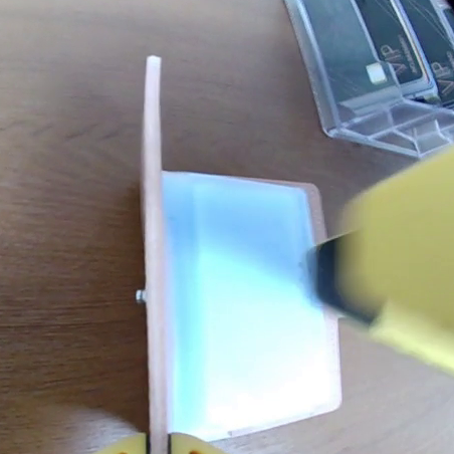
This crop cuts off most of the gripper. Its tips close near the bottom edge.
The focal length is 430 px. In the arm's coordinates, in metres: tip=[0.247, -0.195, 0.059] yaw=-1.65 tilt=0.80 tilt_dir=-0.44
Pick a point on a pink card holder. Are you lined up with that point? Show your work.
Pink card holder: at (240, 322)
Spot straight below the gripper: (120, 412)
Error right in the image ≈ 0.045 m
Error up in the image ≈ 0.033 m
Image right, in the arm's axes = (cos(yaw), sin(yaw)) = (cos(-1.65), sin(-1.65)) = (-0.079, -0.997)
Image up, in the arm's axes = (-sin(yaw), cos(yaw)) = (0.997, -0.079)
Move = error right * image right + error up * image up = 0.045 * (-0.079, -0.997) + 0.033 * (0.997, -0.079) = (0.029, -0.047) m
Target = tip + move = (0.247, -0.195) + (0.029, -0.047) = (0.276, -0.242) m
Distance to move = sqrt(0.029^2 + (-0.047)^2) = 0.055 m
Lined up (within 0.02 m)? 0.055 >= 0.02, so no
